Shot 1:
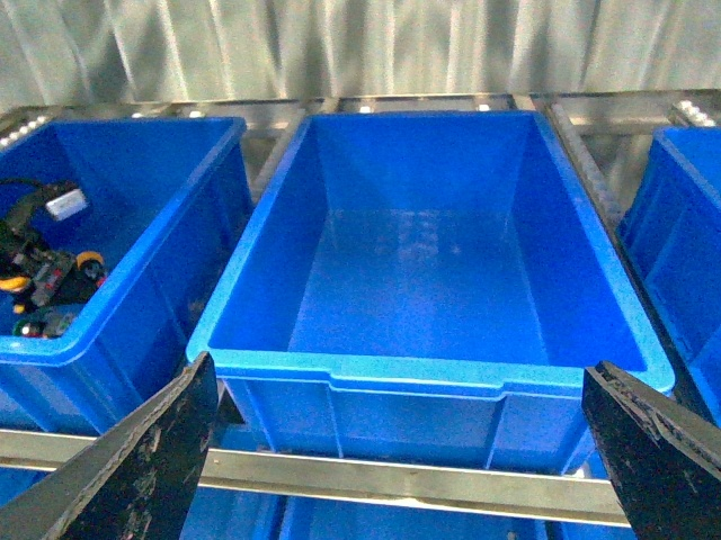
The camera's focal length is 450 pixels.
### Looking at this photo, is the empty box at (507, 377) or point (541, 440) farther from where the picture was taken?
Point (541, 440) is the more distant one.

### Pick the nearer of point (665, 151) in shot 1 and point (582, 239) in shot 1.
Point (582, 239) in shot 1 is in front.

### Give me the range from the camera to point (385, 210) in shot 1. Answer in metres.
Point (385, 210) in shot 1 sits about 0.795m away.

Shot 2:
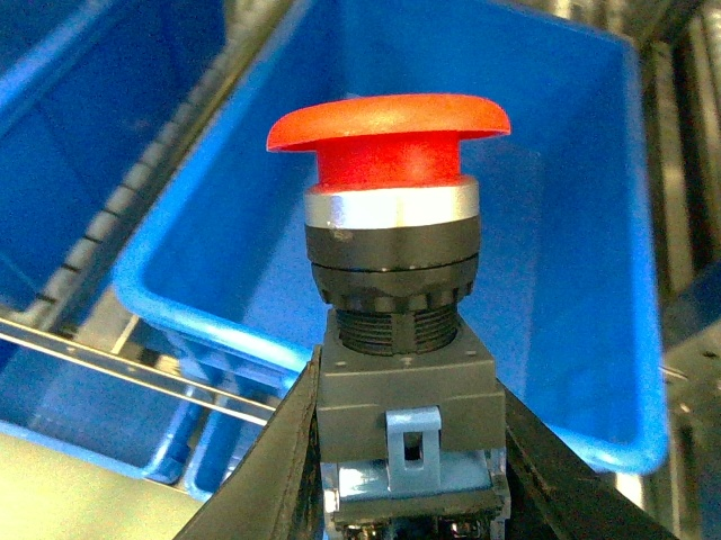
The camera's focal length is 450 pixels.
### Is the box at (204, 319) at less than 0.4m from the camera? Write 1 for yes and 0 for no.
1

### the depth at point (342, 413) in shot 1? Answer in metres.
About 0.375m.

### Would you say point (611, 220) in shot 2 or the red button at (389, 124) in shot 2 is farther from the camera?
point (611, 220) in shot 2

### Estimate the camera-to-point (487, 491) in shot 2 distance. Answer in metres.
0.071m from the camera.

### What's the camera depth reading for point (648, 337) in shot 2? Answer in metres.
Somewhere near 0.265m.

